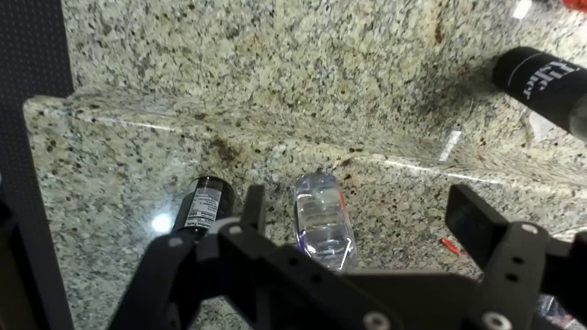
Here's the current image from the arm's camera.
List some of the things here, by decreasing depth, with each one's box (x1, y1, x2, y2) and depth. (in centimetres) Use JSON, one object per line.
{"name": "black cylindrical container", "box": [172, 176, 235, 241], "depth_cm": 41.1}
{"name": "black cylindrical container", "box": [493, 47, 587, 141], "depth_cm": 40.8}
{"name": "clear plastic bottle", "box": [294, 171, 357, 271], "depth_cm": 36.4}

